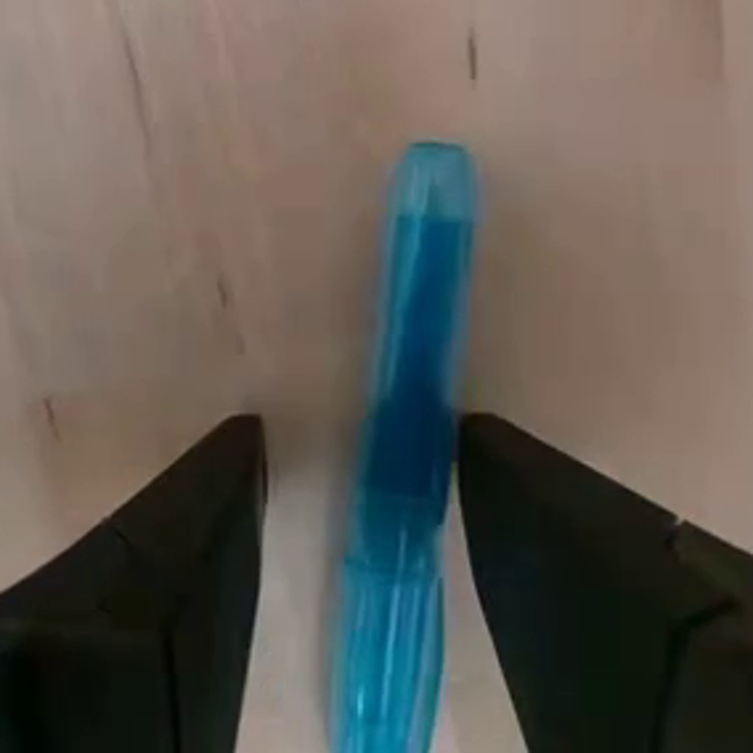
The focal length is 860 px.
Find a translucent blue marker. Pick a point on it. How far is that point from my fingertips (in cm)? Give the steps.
Where the fingertips would meet: at (367, 460), depth ≈ 11.0 cm
Translucent blue marker: at (406, 406), depth ≈ 10.3 cm
Forward = object depth - fingertip depth = 10.3 - 11.0 = -0.7 cm
Right of the fingertips ≈ 0.4 cm
Down from the fingertips ≈ -0.8 cm
Distance = √(forward² + right² + down²) = √((-0.7)² + 0.4² + (-0.8)²) = 1.1 cm
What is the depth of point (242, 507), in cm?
8.7
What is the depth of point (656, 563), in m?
0.066
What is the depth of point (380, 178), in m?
0.101
